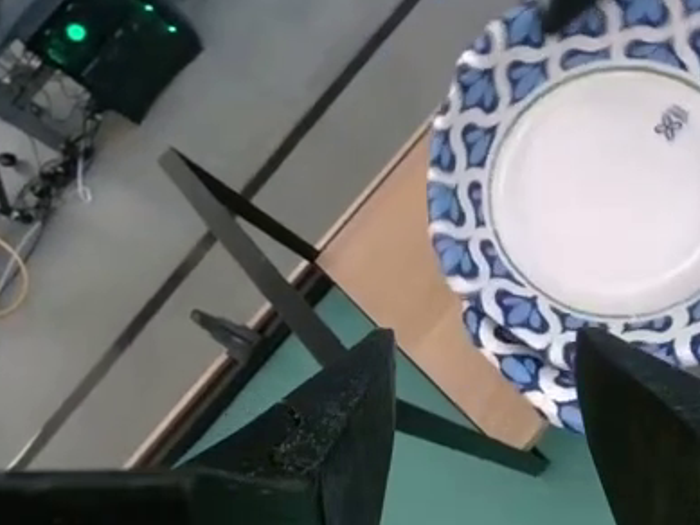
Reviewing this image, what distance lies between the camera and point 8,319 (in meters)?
2.559

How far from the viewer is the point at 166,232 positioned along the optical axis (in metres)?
2.223

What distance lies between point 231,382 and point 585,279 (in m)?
0.296

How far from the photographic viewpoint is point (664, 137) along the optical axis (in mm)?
243

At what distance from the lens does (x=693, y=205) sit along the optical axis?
0.772ft

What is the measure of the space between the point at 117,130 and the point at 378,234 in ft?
8.666

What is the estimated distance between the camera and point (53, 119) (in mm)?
2873

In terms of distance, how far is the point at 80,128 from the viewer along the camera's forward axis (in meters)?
2.869

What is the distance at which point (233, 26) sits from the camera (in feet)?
8.601

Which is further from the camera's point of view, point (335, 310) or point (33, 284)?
point (33, 284)

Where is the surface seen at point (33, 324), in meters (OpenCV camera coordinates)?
(-1.212, 0.239, 2.446)

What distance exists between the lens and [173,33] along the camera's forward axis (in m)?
2.599

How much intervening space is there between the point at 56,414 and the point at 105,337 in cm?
29.1

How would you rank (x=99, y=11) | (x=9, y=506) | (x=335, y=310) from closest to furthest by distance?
(x=9, y=506), (x=335, y=310), (x=99, y=11)

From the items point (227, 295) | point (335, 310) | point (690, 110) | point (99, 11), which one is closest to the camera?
point (690, 110)

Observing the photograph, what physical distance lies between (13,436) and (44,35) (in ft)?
4.891

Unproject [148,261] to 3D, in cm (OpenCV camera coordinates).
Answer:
(-70.9, -0.4, 220.8)

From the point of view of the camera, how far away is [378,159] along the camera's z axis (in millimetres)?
1783

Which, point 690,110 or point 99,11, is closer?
point 690,110

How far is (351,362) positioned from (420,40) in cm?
199.7

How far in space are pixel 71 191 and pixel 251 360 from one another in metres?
2.580

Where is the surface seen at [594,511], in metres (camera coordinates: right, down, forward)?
(0.131, 0.134, 0.298)
